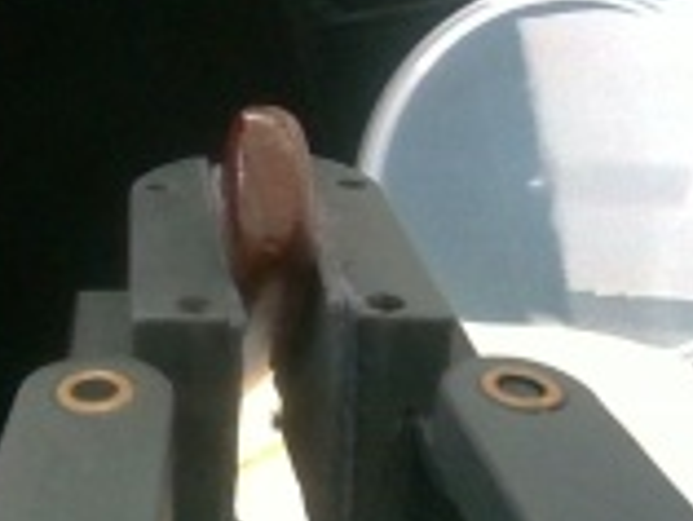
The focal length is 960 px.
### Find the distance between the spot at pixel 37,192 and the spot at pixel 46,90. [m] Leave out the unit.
0.151

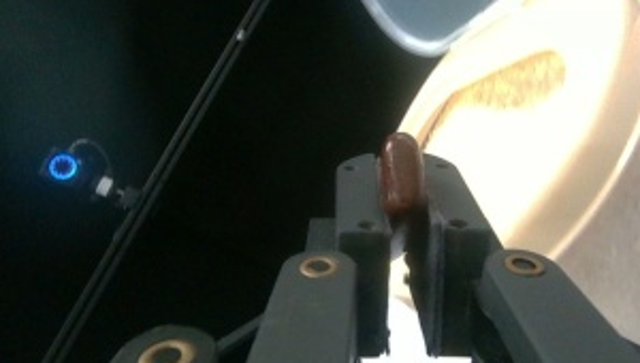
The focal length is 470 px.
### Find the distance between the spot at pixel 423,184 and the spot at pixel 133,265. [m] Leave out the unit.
1.234

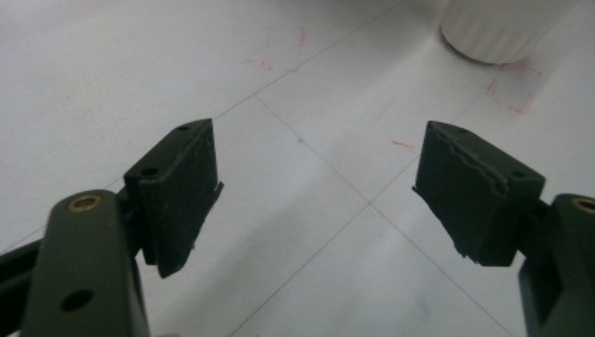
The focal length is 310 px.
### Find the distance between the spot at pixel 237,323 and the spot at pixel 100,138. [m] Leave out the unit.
0.120

